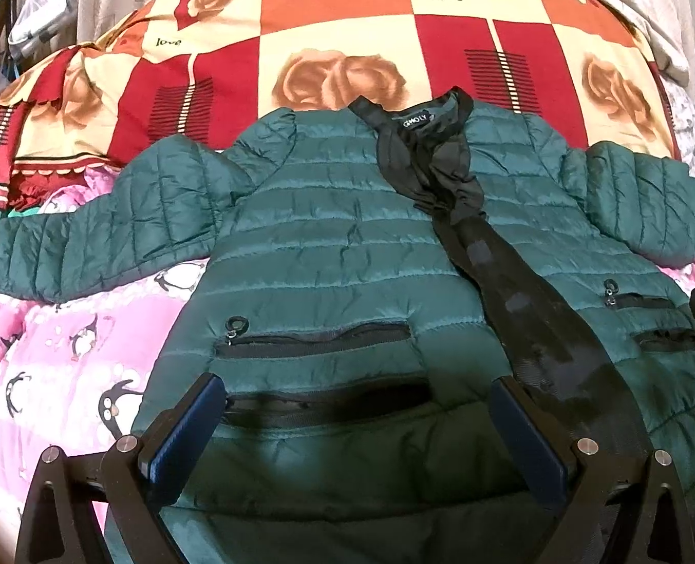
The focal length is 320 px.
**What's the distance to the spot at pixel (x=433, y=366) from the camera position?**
Approx. 0.144 m

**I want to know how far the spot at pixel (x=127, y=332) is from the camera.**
Approx. 0.207 m

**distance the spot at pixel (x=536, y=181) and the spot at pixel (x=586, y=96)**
Approx. 0.273 m

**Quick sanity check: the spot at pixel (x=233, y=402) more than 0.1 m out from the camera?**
Yes

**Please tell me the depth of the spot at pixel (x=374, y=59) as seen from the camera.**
Approx. 0.407 m

